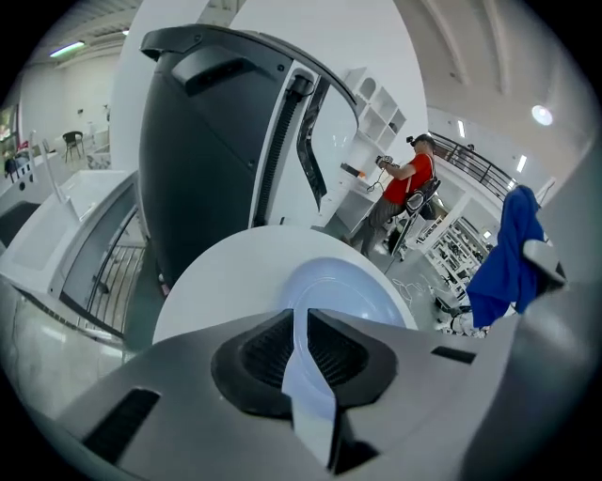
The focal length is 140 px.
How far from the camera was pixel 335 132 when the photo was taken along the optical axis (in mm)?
368

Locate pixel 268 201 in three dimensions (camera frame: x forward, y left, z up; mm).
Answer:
(421, 100, 119)

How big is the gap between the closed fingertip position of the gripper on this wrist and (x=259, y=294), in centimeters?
11.1

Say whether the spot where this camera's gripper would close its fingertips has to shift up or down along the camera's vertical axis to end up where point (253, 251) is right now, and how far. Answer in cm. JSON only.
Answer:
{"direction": "up", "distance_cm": 3.4}

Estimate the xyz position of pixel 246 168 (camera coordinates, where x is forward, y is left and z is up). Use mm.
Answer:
(323, 137, 181)

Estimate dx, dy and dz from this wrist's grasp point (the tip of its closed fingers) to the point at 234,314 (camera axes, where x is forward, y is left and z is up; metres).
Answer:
(0.048, 0.092, -0.040)

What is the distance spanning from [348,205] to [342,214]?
184 millimetres

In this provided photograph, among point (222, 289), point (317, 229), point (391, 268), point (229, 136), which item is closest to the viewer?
point (222, 289)

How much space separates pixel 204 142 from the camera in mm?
238

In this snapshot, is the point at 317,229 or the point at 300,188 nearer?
the point at 300,188

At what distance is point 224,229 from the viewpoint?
40.7 centimetres

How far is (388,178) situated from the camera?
238.4 cm

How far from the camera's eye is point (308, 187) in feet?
1.495

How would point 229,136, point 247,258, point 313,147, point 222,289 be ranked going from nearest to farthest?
point 222,289, point 247,258, point 229,136, point 313,147

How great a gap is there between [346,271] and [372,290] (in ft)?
0.229

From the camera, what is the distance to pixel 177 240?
0.361 metres

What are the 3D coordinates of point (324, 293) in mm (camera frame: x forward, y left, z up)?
(231, -39, -91)

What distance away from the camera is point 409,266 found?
7.754 ft

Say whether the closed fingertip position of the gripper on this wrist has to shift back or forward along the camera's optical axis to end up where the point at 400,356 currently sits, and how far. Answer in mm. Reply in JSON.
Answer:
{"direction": "back", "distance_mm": 68}

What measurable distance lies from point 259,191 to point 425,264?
4047mm

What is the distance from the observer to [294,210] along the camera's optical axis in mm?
496

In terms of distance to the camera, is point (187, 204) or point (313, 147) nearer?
point (187, 204)

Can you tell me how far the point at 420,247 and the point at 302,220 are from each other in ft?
14.342

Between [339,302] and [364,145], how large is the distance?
7.230ft

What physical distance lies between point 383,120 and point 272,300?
2.288 m

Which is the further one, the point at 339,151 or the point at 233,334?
the point at 339,151

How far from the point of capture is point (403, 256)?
8.239 feet
